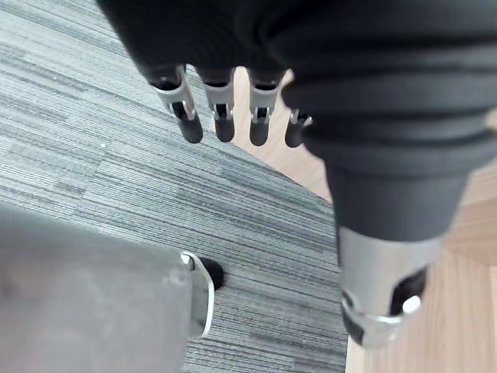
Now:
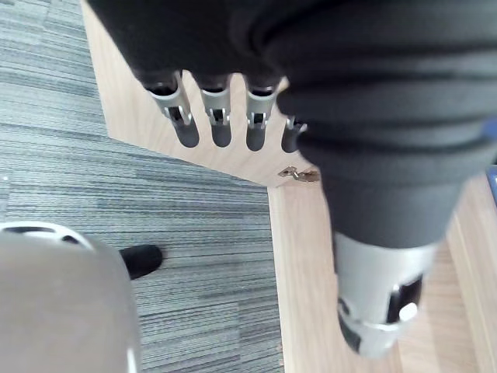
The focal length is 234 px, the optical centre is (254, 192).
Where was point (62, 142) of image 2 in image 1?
[164, 125]
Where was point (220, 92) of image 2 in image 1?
moved
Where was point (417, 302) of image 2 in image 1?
on the gripper
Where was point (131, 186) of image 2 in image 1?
[213, 183]
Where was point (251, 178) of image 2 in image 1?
hidden
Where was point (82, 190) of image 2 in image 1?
[167, 176]
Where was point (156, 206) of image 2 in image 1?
[232, 211]
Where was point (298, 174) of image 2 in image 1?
hidden
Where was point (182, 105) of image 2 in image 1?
moved
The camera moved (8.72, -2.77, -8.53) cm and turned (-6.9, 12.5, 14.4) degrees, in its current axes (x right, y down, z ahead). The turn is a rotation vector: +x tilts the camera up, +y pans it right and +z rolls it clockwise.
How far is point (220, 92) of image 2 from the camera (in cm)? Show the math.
Match in image 1: it moved, so can't triangulate
Depth ≈ 13.1 cm
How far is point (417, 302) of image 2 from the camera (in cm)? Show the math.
Match in image 1: it moves with the camera, so can't triangulate
Depth ≈ 6.1 cm
